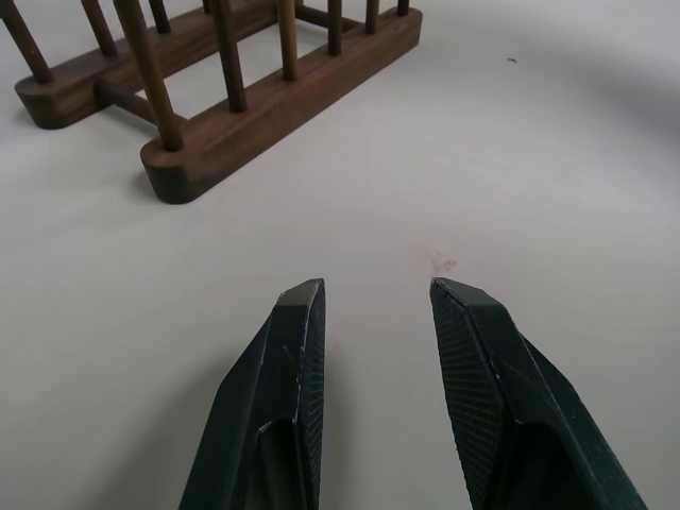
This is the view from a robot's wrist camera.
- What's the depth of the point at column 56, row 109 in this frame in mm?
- Close to 209 millimetres.
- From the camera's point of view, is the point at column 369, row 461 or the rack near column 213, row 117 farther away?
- Looks like the rack near column 213, row 117.
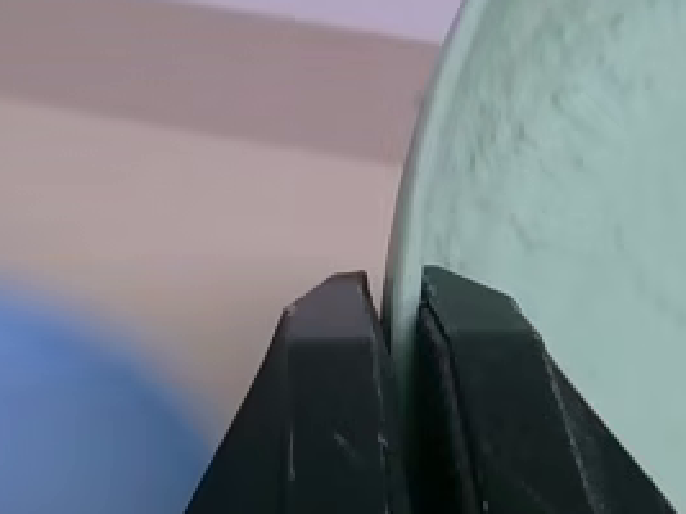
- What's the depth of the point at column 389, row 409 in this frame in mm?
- Close to 74 millimetres.
